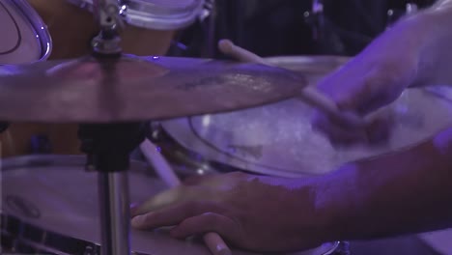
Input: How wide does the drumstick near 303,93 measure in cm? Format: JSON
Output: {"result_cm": 1.4}
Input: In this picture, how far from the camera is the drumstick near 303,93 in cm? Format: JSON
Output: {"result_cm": 99.0}
